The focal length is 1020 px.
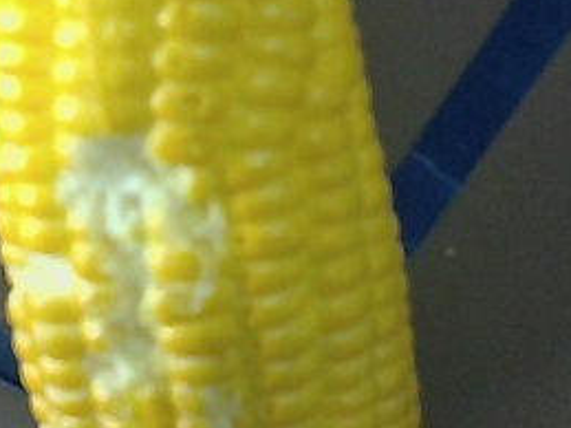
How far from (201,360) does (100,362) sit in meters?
0.012

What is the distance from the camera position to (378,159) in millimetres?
125

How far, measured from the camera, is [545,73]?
0.168m

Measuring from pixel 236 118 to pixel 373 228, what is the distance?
2.4 centimetres

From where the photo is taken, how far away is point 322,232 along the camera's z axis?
0.392ft

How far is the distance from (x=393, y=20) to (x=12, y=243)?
0.238 feet

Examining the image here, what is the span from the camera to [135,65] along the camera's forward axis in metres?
0.109

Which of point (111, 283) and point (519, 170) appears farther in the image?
point (519, 170)

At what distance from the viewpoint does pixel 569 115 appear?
0.560ft

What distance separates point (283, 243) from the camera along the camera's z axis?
117mm

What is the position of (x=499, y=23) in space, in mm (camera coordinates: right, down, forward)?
(33, -30, 163)

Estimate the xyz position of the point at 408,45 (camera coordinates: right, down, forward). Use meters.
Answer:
(0.019, -0.027, 0.163)

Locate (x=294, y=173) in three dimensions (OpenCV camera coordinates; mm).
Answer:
(1, -5, 116)

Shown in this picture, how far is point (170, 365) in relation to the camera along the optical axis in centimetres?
11.8

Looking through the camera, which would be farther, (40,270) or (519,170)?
(519,170)

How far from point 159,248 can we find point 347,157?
2.4 cm

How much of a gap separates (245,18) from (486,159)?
0.073 metres

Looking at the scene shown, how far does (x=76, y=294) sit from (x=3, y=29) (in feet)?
0.104

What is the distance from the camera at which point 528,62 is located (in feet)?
0.546

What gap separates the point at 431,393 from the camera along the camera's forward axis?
7.31 inches

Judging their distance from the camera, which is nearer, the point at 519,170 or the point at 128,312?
the point at 128,312
